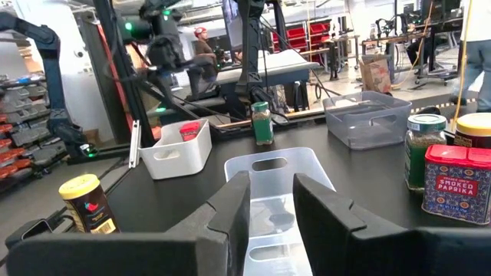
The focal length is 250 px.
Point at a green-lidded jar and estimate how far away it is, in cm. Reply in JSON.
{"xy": [261, 113], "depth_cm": 65.1}
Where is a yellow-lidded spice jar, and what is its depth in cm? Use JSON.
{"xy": [80, 191], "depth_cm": 34.3}
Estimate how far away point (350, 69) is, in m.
3.913
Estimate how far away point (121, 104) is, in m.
2.777
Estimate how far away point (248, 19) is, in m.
0.684
